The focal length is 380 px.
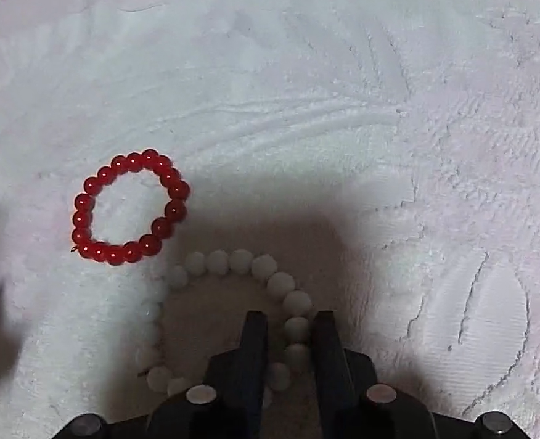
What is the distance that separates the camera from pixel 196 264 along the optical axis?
0.146 m

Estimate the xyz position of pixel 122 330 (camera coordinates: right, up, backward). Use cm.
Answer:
(-6.0, -4.4, -14.1)

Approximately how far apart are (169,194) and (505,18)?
10.80 inches

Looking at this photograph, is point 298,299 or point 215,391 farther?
point 298,299

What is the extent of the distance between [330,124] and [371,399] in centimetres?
13.4

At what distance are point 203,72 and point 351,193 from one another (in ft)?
0.477

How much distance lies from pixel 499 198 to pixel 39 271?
222mm

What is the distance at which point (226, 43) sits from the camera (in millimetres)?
258

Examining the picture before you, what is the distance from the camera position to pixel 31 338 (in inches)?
5.87

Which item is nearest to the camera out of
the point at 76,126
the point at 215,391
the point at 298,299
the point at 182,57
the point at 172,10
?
the point at 215,391

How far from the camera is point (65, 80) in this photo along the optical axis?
303mm

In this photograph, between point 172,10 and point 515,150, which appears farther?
point 172,10

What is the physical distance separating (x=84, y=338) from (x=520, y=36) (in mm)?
321

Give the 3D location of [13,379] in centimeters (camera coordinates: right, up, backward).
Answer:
(-12.3, -7.5, -13.8)

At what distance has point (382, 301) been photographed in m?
0.125

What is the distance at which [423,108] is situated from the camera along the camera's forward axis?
174 millimetres

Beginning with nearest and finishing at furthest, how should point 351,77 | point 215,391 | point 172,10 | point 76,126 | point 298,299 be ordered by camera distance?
point 215,391 < point 298,299 < point 351,77 < point 76,126 < point 172,10

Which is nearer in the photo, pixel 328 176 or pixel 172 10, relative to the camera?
pixel 328 176

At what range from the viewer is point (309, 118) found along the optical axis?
184 millimetres

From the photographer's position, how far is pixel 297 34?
9.59 inches

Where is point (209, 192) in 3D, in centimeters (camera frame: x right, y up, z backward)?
(-2.7, 1.2, -16.8)

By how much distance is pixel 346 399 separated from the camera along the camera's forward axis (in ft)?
0.252

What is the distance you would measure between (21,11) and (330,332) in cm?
63.9
